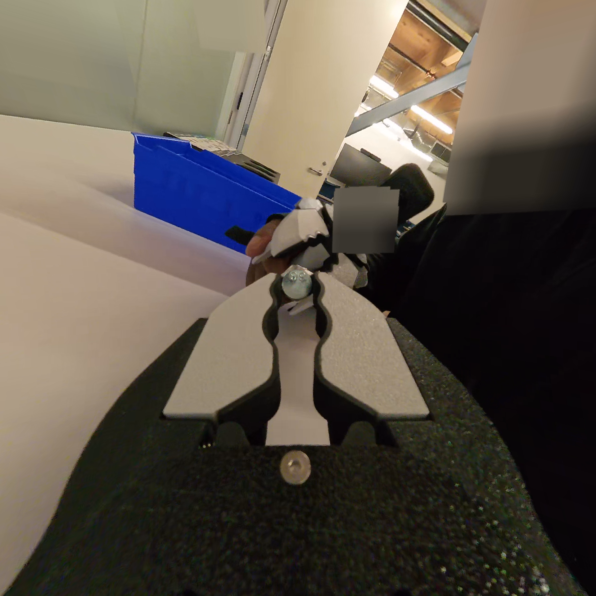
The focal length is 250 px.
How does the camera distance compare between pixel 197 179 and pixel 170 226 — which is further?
pixel 170 226

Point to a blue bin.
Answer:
[200,197]

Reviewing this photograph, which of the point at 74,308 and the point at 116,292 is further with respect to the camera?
the point at 116,292

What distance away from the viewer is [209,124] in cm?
158.3

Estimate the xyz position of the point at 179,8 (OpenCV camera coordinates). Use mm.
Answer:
(-407, -997, 861)

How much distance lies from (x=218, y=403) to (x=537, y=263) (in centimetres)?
28.7

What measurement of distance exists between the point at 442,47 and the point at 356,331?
5.966 metres

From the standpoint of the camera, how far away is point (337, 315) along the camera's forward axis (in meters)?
0.097

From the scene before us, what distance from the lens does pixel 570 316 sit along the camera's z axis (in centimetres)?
18.6

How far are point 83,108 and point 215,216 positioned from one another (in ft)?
1.949

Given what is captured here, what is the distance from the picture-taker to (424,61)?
4.350 m

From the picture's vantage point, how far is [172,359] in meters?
0.079

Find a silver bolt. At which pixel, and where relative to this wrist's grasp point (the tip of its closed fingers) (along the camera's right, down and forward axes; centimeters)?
(297, 285), offset (0.0, 0.3, -2.2)

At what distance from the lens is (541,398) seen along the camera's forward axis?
7.42 inches

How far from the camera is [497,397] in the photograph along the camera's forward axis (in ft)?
0.718

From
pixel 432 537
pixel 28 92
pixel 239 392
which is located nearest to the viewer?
pixel 432 537

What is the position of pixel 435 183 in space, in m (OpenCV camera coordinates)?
(2.745, -2.275, 4.987)

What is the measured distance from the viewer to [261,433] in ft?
0.568

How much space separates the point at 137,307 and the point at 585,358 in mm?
345

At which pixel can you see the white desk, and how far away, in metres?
[80,291], 0.209 metres
